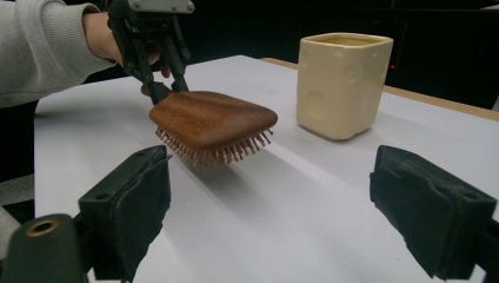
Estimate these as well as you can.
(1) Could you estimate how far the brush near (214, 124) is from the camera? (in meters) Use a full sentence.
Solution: Seen from the camera, the brush near (214, 124) lies at a depth of 0.205 m.
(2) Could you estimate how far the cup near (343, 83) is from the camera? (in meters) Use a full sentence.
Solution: Seen from the camera, the cup near (343, 83) lies at a depth of 0.266 m.
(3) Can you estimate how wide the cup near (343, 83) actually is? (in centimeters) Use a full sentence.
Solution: Measured across, the cup near (343, 83) comes to 9.7 cm.
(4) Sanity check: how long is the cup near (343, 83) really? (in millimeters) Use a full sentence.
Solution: From one end to the other, the cup near (343, 83) is roughly 137 mm.
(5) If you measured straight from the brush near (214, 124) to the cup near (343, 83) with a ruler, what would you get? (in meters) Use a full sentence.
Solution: The vector from the brush near (214, 124) to the cup near (343, 83) has a length of 0.147 m.
